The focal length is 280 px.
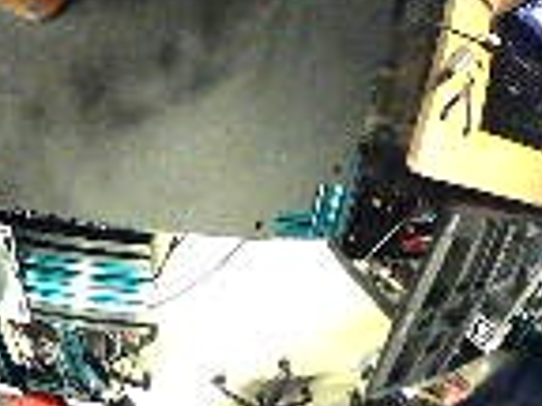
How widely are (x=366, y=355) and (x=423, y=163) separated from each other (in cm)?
295.2

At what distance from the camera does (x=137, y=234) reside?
0.469 meters

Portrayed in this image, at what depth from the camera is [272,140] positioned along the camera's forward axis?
35.3 centimetres

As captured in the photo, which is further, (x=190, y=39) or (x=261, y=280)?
(x=261, y=280)

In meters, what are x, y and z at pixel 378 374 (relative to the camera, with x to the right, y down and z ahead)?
(0.248, 0.428, 0.614)

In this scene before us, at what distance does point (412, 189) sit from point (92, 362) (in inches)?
39.05

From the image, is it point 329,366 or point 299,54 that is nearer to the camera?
point 299,54

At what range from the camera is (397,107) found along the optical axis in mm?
958

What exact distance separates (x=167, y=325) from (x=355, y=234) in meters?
1.379

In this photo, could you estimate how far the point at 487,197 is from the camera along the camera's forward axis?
509mm

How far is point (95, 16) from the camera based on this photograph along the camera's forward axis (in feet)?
0.825

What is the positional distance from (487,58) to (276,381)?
107.79 inches

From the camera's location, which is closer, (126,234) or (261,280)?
(126,234)

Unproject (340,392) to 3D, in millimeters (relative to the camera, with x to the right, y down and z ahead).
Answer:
(760, 2303, 3016)

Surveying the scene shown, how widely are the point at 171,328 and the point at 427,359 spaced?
1.652m

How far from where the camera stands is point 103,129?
298mm

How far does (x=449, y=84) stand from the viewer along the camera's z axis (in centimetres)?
40.7

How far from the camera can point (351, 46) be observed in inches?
13.17

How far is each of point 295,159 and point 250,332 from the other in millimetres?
2029

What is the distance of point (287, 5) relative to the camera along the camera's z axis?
298 millimetres

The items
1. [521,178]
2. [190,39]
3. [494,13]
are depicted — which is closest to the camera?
[190,39]

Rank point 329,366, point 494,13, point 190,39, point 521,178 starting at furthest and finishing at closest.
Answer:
point 329,366
point 521,178
point 494,13
point 190,39

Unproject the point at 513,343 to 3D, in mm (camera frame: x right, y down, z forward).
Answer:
(1056, 680, 928)
